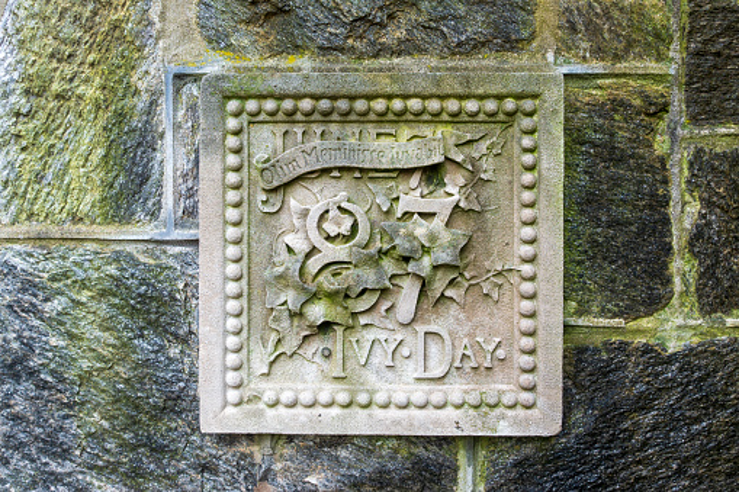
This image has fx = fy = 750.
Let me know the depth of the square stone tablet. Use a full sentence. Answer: The square stone tablet sits 1036mm from the camera.
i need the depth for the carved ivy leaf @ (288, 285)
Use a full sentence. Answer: The range from the camera to the carved ivy leaf @ (288, 285) is 1033mm.
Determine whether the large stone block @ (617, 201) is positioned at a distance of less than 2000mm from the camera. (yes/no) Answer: Yes
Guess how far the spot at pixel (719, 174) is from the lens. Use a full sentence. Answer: From where the picture was taken, the spot at pixel (719, 174) is about 1046mm away.
